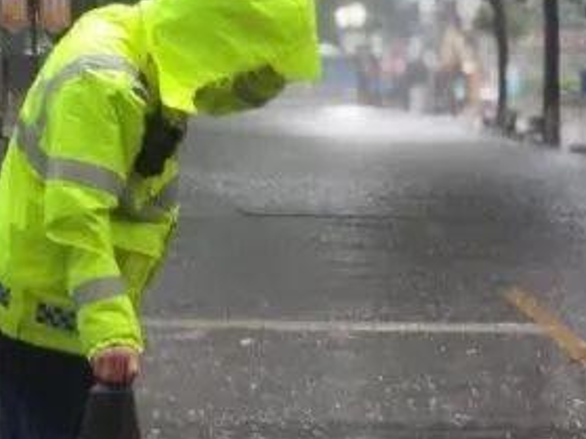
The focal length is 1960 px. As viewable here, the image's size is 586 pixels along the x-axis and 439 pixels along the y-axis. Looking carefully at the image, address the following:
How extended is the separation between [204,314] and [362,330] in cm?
131

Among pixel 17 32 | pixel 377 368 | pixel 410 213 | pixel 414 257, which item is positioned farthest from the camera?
pixel 17 32

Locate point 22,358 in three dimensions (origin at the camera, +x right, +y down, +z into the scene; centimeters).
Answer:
(-71, 36, 515)

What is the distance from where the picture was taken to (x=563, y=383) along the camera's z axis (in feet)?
33.1

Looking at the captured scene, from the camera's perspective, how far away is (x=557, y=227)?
69.1ft

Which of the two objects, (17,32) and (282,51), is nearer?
(282,51)

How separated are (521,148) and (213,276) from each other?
37.0 m

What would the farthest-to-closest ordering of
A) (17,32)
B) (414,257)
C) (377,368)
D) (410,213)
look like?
(17,32), (410,213), (414,257), (377,368)

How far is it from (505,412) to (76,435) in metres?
4.33

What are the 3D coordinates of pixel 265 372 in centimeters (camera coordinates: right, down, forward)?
(-14, 81, 1039)

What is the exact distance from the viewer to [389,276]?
15.4 metres

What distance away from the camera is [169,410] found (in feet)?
30.1

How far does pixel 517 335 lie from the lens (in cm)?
1198

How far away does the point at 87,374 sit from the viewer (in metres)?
5.15

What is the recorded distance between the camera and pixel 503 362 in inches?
426

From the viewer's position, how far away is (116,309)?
4.66 meters

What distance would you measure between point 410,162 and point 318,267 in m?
22.7

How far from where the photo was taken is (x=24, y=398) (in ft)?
17.0

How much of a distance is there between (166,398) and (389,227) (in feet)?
36.3

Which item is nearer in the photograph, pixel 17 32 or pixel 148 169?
pixel 148 169

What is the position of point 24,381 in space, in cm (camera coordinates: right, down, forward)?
(-71, 42, 516)

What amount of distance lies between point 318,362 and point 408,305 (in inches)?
110

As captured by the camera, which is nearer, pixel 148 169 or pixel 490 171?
pixel 148 169
